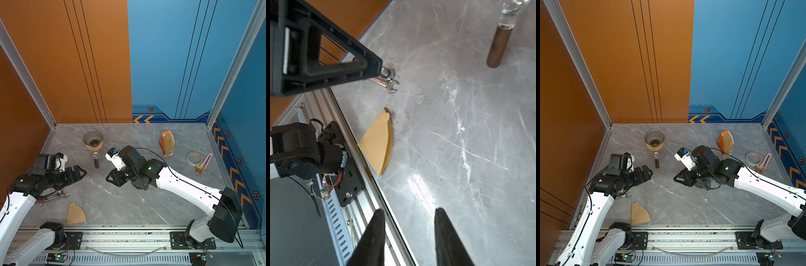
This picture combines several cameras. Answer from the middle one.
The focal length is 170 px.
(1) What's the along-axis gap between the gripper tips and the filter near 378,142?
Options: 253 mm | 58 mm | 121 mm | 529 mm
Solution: 253 mm
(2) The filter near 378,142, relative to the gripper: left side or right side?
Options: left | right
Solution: left
